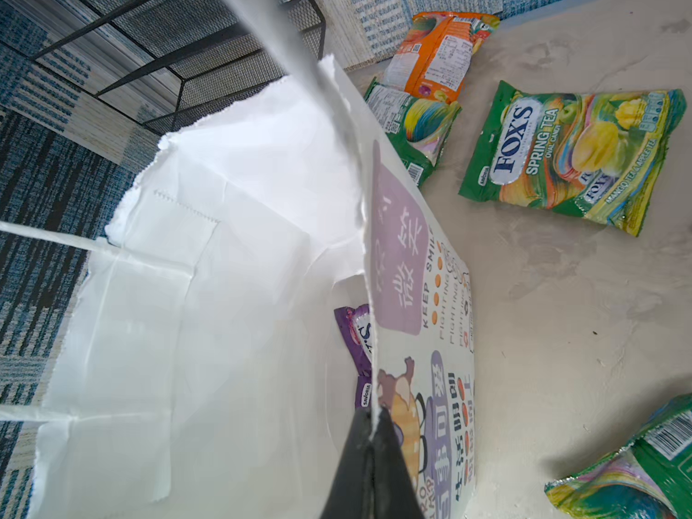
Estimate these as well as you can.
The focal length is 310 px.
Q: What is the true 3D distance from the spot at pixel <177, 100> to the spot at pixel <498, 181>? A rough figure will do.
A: It comes to 64 centimeters.
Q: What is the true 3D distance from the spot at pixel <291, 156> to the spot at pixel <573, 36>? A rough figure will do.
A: It comes to 40 centimeters.
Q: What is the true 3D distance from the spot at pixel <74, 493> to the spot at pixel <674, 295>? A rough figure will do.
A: It comes to 41 centimeters.
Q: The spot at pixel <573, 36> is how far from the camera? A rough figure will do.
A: It's roughly 34 centimeters from the lens.
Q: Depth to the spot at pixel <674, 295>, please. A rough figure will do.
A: About 24 centimeters.
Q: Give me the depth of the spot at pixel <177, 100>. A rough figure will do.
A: Around 65 centimeters.
